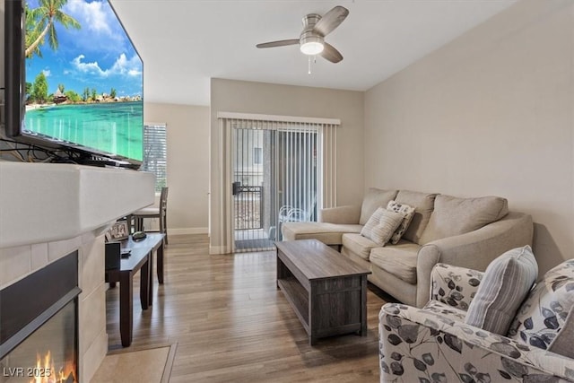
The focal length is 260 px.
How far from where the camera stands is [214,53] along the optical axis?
3.09 m

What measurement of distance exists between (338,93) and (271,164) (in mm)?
1645

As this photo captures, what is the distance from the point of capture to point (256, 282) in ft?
9.32

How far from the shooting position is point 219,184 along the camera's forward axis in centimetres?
388

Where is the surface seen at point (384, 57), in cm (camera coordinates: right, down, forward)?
(119, -163, 321)

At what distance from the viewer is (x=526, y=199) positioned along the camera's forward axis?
2.17m

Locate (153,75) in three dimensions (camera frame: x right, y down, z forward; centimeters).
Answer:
(-190, -165, 375)

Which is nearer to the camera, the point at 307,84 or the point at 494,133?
the point at 494,133

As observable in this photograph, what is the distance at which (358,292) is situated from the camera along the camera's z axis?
1862 millimetres

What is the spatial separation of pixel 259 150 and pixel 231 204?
3.03ft

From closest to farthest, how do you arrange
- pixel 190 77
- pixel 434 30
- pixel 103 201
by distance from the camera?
pixel 103 201 < pixel 434 30 < pixel 190 77

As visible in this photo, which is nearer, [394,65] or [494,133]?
[494,133]

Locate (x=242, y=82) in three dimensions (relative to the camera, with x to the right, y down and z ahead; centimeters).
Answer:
(-66, -163, 392)

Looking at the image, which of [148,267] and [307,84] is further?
[307,84]

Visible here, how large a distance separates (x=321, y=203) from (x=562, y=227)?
279cm

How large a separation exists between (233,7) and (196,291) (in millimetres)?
2644

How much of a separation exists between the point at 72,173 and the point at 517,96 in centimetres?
301

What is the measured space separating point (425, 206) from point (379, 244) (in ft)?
2.21

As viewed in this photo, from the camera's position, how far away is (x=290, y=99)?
412 cm

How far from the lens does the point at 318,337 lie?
178cm

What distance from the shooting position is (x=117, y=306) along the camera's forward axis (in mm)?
2305

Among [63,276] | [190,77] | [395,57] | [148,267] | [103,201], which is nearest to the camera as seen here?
[103,201]

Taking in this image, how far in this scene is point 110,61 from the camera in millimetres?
1420
